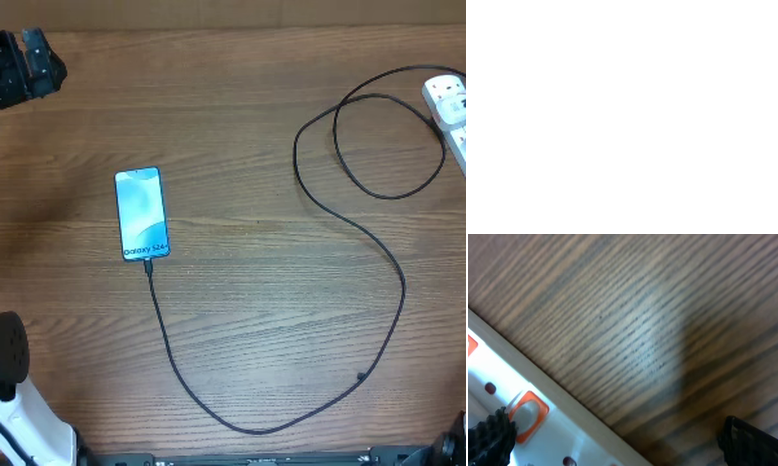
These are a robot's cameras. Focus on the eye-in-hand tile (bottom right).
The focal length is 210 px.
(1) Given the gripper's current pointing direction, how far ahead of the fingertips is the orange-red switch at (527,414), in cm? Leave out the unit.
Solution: 0.6
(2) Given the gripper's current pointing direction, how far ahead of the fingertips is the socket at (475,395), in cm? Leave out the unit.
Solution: 1.5
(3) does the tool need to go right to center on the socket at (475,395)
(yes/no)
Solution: no
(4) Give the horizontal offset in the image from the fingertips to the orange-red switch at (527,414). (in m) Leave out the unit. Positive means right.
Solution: -0.045
